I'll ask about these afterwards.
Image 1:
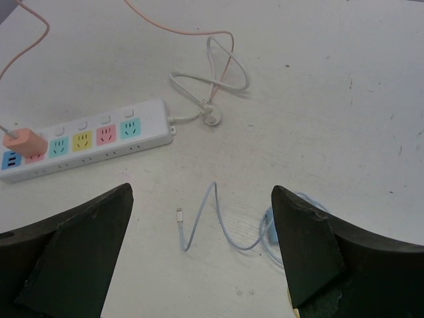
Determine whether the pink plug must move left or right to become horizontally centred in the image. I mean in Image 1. Right.
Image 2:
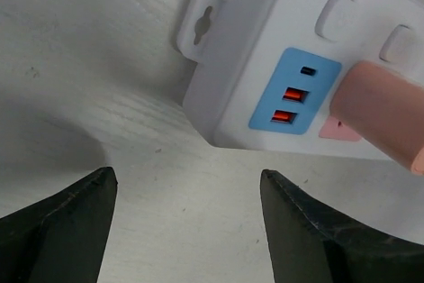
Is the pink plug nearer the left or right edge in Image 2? Right.
